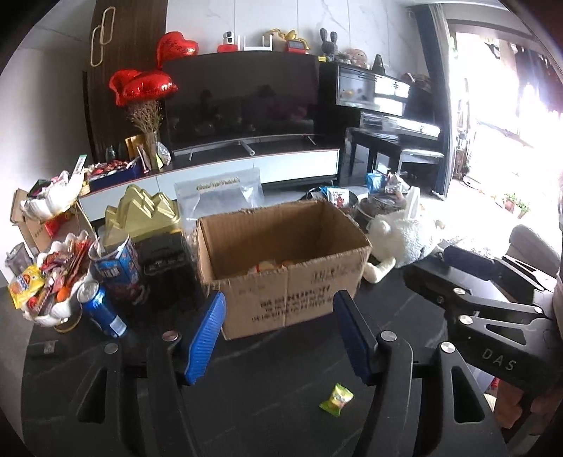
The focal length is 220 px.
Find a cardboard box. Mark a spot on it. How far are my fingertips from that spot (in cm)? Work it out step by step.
Where the fingertips would meet: at (278, 295), depth ≈ 13.1 cm
Cardboard box: at (311, 233), depth ≈ 42.7 cm
Forward = object depth - fingertip depth = 42.7 - 13.1 = 29.6 cm
Right of the fingertips ≈ 6.6 cm
Down from the fingertips ≈ -4.5 cm
Distance = √(forward² + right² + down²) = √(29.6² + 6.6² + (-4.5)²) = 30.7 cm
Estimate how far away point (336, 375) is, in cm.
26.9
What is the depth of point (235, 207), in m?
0.504
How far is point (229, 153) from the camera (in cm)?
138.1
